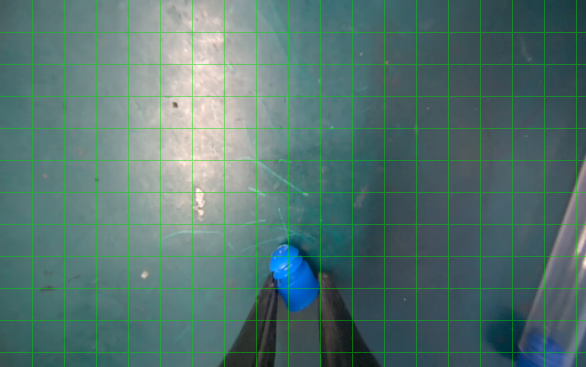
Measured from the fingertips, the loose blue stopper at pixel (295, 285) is 1.2 centimeters away.
